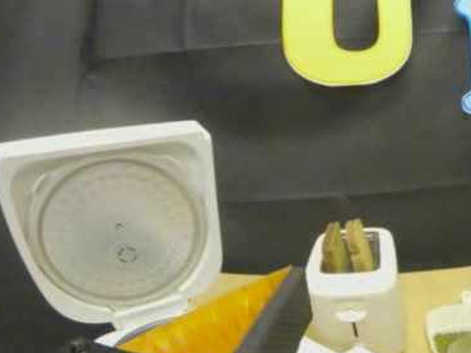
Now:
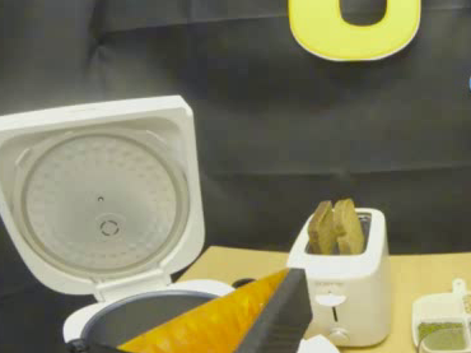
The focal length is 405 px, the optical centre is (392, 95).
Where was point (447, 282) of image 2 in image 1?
[456, 294]
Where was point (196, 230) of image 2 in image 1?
[213, 256]
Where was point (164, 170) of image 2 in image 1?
[183, 196]
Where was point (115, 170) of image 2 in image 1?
[134, 196]
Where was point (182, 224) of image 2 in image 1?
[199, 251]
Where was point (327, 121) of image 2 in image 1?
[324, 145]
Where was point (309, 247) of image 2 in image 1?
[324, 266]
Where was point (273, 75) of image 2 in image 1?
[268, 101]
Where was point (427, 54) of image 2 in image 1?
[419, 76]
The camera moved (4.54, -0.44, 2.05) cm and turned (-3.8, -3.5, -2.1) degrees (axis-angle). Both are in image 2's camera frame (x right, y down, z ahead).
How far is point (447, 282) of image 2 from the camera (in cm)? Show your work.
In image 1: (456, 294)
Lens distortion: too large to triangulate
Depth by eye ≈ 68.6 cm
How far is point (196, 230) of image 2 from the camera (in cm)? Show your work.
In image 1: (213, 256)
Lens distortion: too large to triangulate
Depth by eye ≈ 45.5 cm
